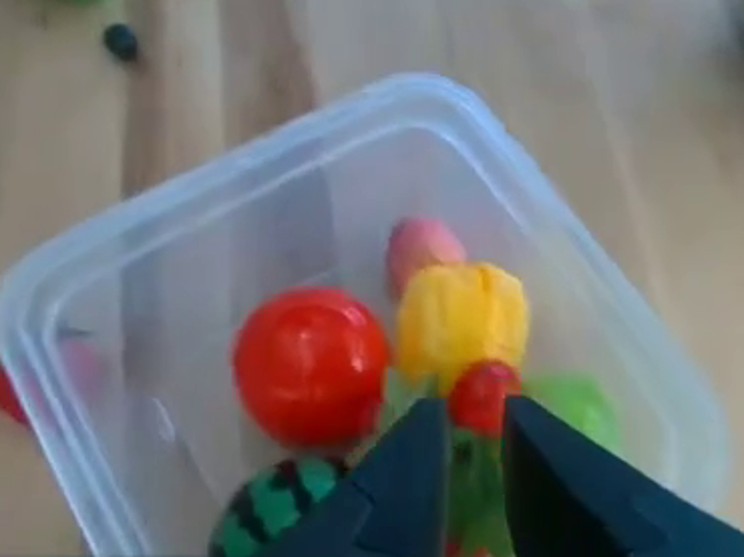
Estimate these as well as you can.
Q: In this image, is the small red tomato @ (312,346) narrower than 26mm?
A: No
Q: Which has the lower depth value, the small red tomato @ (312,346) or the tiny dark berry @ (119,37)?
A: The small red tomato
